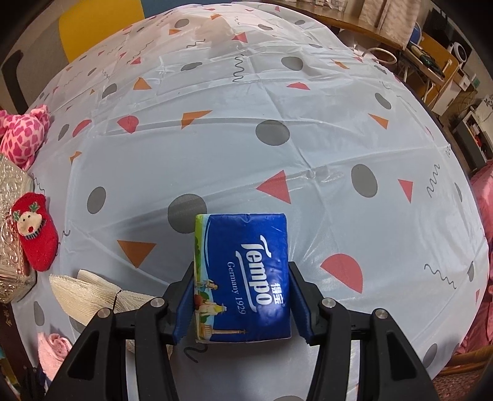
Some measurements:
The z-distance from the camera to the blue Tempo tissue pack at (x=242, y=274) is 9.7 centimeters.
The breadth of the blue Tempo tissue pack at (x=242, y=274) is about 5.1 centimeters.
